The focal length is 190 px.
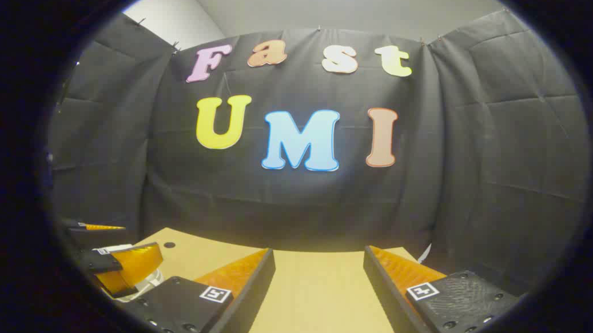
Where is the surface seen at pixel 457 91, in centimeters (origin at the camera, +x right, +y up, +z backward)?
(83.9, 46.4, -60.5)

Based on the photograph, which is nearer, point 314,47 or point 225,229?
point 225,229

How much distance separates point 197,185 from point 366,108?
0.93m

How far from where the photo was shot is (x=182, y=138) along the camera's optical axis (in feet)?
2.76

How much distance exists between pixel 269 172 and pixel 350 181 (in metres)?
0.35

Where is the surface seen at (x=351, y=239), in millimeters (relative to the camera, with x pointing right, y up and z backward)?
(232, -363, -718)

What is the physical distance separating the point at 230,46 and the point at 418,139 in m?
1.34

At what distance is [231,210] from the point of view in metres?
0.78

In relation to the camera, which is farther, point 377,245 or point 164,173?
point 164,173

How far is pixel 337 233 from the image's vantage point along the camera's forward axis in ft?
2.38

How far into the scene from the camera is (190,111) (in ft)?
2.83

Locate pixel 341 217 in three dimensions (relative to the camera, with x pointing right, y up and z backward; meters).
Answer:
(0.188, -0.246, -0.733)

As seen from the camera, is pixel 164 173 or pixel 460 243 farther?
pixel 164 173

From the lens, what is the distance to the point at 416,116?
761mm

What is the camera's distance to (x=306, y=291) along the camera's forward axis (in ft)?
1.28

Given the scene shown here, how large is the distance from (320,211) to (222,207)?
1.461 feet

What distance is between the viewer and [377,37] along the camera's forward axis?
35.36 inches

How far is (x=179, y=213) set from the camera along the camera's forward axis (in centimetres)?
79.1

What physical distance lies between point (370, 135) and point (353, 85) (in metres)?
0.33

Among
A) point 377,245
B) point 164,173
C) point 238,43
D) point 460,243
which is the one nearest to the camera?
point 460,243

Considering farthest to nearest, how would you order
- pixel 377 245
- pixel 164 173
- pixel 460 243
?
pixel 164 173 → pixel 377 245 → pixel 460 243

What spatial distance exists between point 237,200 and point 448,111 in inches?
46.79

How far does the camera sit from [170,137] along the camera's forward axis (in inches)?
33.19
